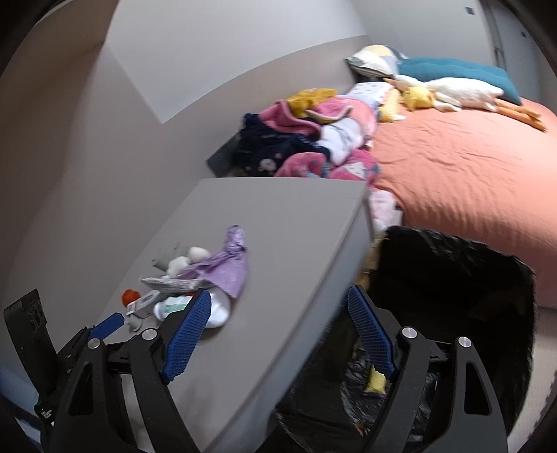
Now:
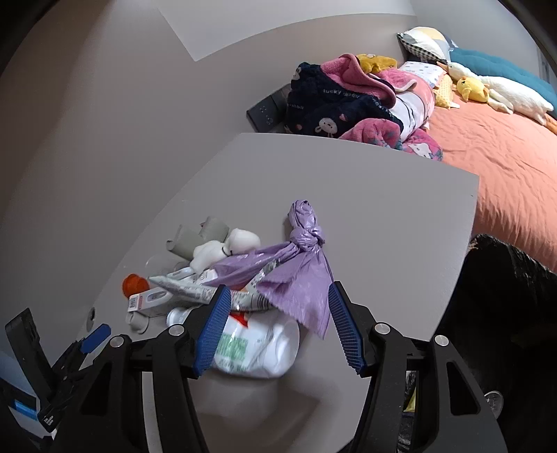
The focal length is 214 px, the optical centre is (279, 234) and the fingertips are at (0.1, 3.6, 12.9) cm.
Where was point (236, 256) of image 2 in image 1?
[194, 264]
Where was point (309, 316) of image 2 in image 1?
[232, 289]
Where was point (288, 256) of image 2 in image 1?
[221, 258]
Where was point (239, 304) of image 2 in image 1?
[193, 286]
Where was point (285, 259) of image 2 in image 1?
[221, 260]
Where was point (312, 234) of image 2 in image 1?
[237, 244]
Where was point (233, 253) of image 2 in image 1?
[193, 262]
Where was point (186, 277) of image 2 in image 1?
[164, 279]
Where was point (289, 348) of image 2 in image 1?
[222, 308]
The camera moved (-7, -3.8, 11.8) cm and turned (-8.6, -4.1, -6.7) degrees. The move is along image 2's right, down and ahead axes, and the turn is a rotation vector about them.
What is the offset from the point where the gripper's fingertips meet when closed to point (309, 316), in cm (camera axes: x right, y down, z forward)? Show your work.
Same point in image 1: (232, 289)
Lens distortion: too large to triangulate
Depth by eye ~ 13.0 cm
Right of the camera ~ 1.9 cm
Down from the camera ~ 5.3 cm
From the fingertips = (right, down, depth) - fingertips = (1.9, 5.3, 13.0) - (0.1, 3.6, 12.9) = (1.8, 1.7, 0.1) cm
Between the fingers? maybe
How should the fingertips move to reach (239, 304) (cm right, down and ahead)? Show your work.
Same point in image 1: (193, 286)
Lens distortion: small
Without the rotation = (193, 286) rotated by (8.6, 4.1, 6.7) degrees = (209, 243)
Shift in y = 243 - 304 = -61 px
Pixels from centre = 243 - 234 = 9 px
Depth = (focal length * move down - pixels from centre * move ahead) / shift = (214 * (-3.8) - 9 * 11.8) / (-61) = (-813.2 - 106.2) / (-61) = -919.4 / (-61) = 15.1 cm
Right of the camera ~ -3.0 cm
Down from the camera ~ 5.2 cm
From the fingertips = (right, down, depth) - fingertips = (-3.0, 5.2, 15.1) - (0.1, 3.6, 12.9) = (-3.1, 1.6, 2.2) cm
Between the fingers? no
